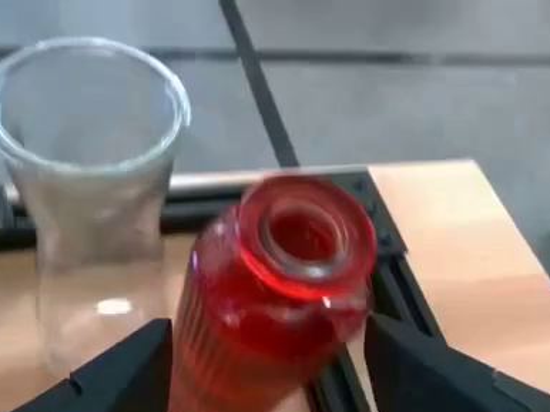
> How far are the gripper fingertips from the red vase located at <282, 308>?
8 mm
